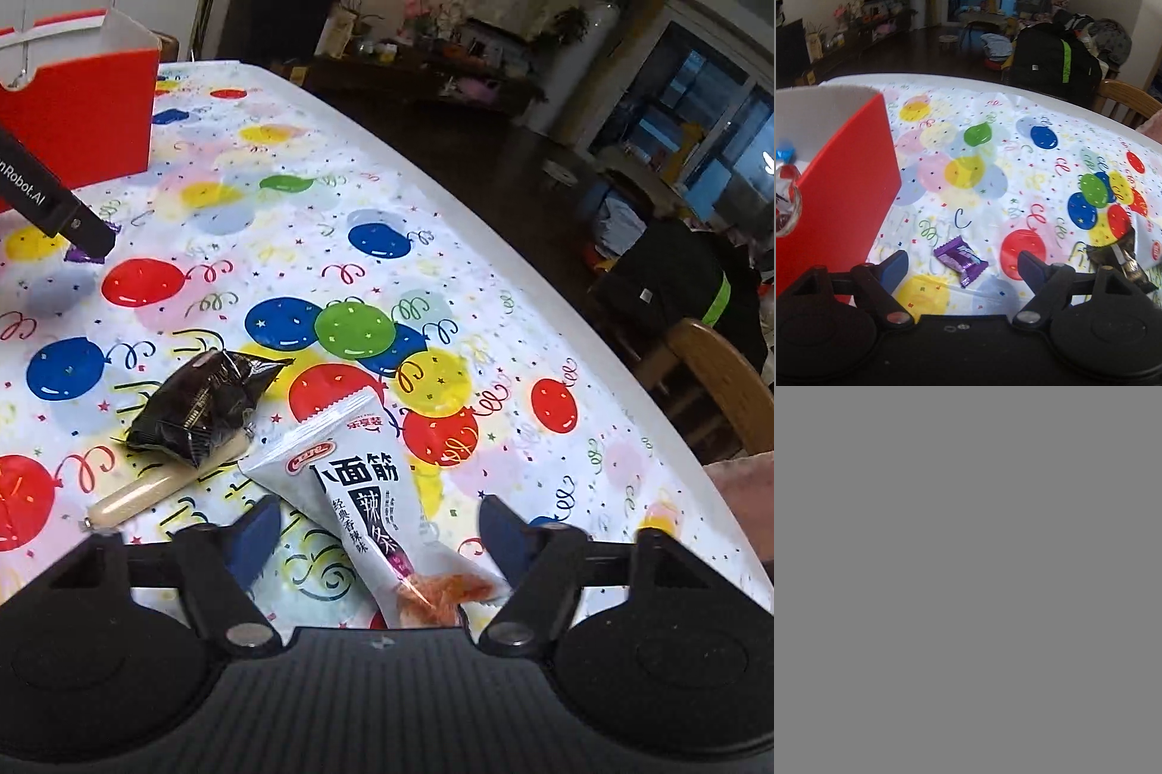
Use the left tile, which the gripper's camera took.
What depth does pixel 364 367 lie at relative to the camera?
0.248 m

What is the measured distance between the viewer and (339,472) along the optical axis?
16.7 cm

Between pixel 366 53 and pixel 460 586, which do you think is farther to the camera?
pixel 366 53

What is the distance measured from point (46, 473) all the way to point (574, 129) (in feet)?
16.180

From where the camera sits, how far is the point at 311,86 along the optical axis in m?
2.044

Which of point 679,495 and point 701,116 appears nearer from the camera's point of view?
point 679,495

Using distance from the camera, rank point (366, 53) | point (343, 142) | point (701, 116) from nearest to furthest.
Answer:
1. point (343, 142)
2. point (366, 53)
3. point (701, 116)

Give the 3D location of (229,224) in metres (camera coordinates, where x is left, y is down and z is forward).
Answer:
(0.108, -0.112, 0.280)

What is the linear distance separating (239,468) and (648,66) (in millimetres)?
5021

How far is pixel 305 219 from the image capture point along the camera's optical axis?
312 mm

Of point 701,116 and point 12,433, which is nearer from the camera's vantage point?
point 12,433

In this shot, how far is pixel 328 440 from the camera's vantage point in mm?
182

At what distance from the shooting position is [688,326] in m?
0.497

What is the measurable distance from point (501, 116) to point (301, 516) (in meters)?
4.479

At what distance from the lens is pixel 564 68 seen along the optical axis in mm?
3246

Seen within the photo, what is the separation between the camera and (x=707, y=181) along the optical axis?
10.082 ft

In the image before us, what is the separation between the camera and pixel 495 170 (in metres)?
2.558

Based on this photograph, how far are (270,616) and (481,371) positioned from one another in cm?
19.3

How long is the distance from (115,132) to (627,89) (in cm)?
486.8

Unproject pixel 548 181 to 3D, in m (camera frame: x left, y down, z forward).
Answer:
(-1.087, -1.385, 2.635)

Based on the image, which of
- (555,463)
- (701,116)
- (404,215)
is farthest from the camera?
(701,116)

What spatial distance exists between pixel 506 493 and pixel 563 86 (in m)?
4.670

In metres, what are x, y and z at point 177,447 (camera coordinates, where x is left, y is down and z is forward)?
(0.077, 0.022, 0.151)
